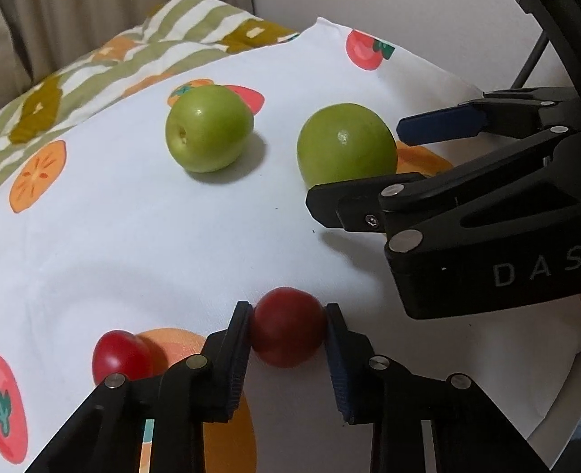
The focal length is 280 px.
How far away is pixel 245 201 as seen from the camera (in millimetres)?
157

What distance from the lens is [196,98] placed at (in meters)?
0.131

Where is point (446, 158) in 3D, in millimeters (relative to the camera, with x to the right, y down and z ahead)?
(117, -58, 179)

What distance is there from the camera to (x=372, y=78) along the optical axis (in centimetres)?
22.3

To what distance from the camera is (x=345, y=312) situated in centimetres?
12.8

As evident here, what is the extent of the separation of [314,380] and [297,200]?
3.83 inches

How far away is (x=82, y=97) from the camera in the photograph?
490mm

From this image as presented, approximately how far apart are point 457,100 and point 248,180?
0.155 metres

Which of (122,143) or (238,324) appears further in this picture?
(122,143)

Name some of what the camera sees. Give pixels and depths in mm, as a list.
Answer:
- dark red plum [288,326]: 101 mm
- fruit-print tablecloth [120,235]: 146 mm

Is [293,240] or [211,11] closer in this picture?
[293,240]

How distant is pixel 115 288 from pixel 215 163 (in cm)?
9.1

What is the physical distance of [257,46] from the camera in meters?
0.586

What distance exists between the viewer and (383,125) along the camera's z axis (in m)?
0.124

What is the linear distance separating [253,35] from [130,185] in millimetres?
662

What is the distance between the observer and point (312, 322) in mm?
105

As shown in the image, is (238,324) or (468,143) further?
(468,143)

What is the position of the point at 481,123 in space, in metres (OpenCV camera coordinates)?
(0.097, -0.057, 0.107)
